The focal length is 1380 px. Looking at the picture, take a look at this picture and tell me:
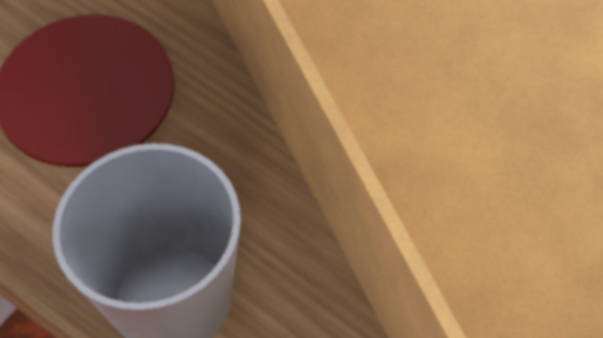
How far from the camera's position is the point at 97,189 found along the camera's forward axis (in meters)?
0.655

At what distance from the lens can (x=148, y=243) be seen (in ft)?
2.306

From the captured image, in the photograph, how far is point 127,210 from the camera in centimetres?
67.8

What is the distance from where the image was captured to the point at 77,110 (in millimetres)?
757

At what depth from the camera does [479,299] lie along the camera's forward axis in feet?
2.254
